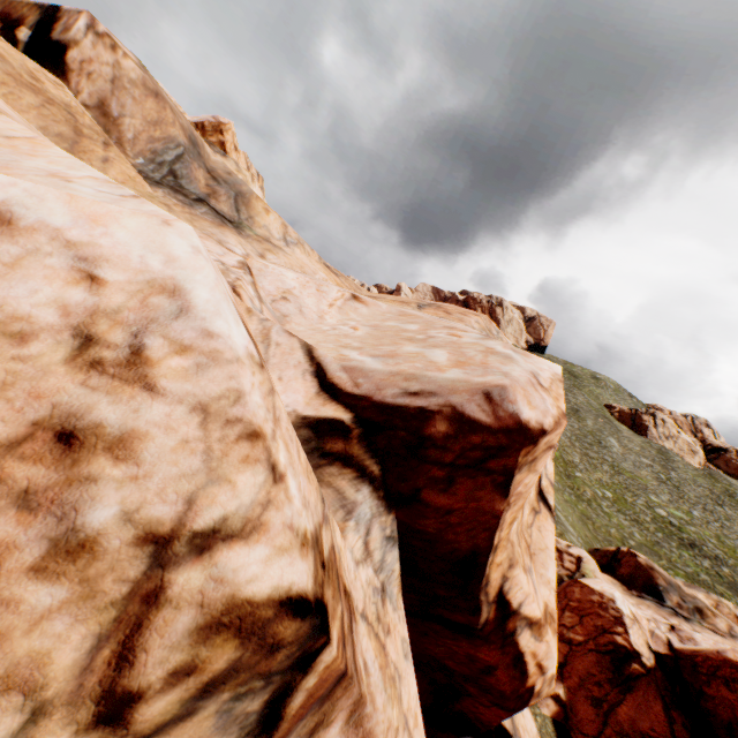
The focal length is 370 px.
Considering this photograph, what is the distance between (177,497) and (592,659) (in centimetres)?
2223

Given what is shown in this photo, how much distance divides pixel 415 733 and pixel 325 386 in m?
5.07

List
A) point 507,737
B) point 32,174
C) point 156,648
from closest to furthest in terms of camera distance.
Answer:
1. point 156,648
2. point 32,174
3. point 507,737

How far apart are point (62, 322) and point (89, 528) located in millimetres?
1611

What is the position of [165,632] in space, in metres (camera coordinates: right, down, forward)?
(-1.50, 1.94, 2.71)

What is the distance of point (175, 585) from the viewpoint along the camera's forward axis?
2.82 metres

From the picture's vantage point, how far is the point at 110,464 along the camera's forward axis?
2.83m

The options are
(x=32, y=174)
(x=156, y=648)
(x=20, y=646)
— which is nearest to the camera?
(x=20, y=646)

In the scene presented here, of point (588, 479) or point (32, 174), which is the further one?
point (588, 479)

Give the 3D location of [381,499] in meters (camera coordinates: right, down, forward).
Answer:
(0.19, 2.08, 5.88)

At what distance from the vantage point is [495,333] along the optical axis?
16031mm

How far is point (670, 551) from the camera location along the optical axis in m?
35.0

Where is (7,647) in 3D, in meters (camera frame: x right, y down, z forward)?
(-2.26, 1.74, 2.31)

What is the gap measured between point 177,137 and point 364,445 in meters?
11.9

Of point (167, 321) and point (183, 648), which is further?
point (167, 321)

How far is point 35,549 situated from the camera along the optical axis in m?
2.49

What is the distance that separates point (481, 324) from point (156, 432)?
1440cm

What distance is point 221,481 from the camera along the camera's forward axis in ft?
10.5

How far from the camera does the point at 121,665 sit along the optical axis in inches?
100

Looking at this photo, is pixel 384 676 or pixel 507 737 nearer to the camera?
pixel 384 676

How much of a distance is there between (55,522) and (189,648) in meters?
1.33

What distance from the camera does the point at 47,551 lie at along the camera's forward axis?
252cm

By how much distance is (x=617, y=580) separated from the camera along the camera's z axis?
25.5m
